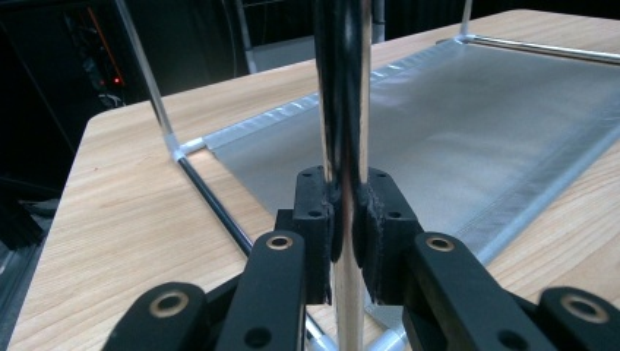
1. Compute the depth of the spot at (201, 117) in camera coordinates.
0.383 meters.
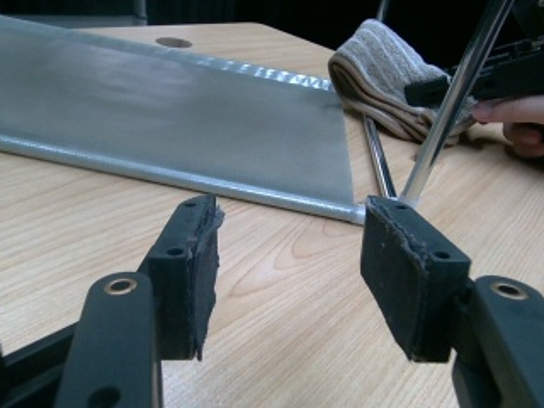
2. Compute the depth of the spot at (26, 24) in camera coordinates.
0.443 meters.
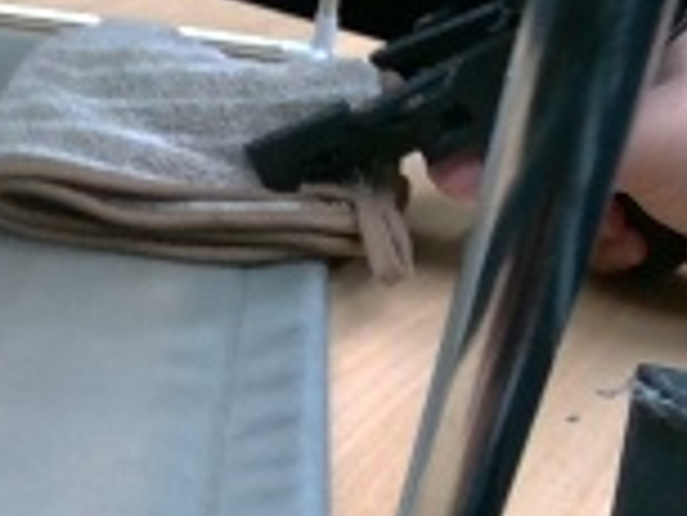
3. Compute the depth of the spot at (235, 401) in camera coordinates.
0.266 meters.
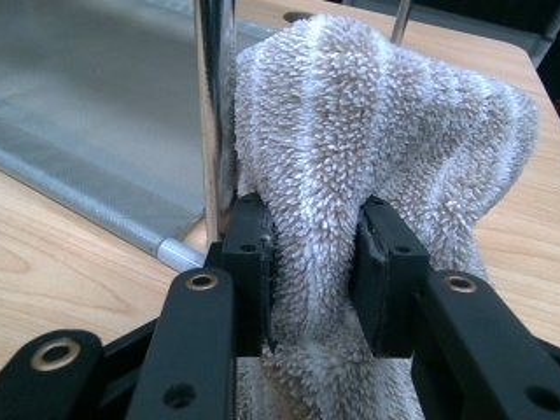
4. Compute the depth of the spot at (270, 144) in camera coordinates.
0.093 meters.
